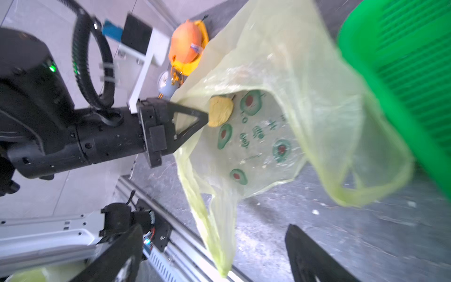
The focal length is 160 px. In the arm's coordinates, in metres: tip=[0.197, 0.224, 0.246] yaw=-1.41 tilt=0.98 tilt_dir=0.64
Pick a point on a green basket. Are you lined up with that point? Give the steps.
Green basket: at (395, 35)
Where the gripper would land, going straight down: (295, 215)
Offset right in the image ≈ 0.181 m
Offset up in the image ≈ 0.234 m
Image right, in the arm's axes = (cos(yaw), sin(yaw)) = (cos(-1.41), sin(-1.41)) = (0.160, -0.987)
Image up, in the arm's axes = (-sin(yaw), cos(yaw)) = (0.987, 0.160)
Move = offset right × image right + offset up × image up = 0.181 × (0.160, -0.987) + 0.234 × (0.987, 0.160) = (0.260, -0.141) m
New position = tip + move = (0.197, 0.224) + (0.260, -0.141) = (0.457, 0.083) m
Distance to move = √(0.260² + (-0.141)²) = 0.296 m
Lined up (within 0.02 m)? 0.296 ≥ 0.02, so no
